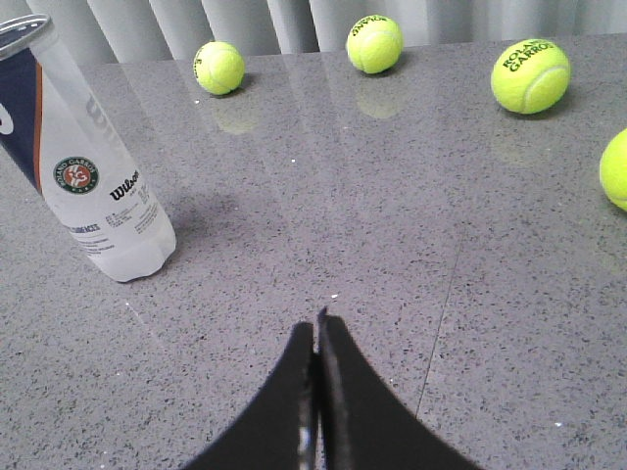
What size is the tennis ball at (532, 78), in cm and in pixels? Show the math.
Actual span ≈ 6.7 cm
Endpoints: (515, 44), (547, 108)
Apparent span = √((547 - 515)² + (108 - 44)²) = 72 px
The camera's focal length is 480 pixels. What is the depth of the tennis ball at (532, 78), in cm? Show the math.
Depth = focal length · actual span / apparent span = 480 · 6.7 / 72 = 44.7 cm
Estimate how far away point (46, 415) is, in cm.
34.0
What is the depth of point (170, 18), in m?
0.756
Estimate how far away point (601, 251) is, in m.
0.336
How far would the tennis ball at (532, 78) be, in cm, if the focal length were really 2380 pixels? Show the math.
Depth = focal length · actual span / apparent span = 2380 · 6.7 / 72 = 221.5 cm
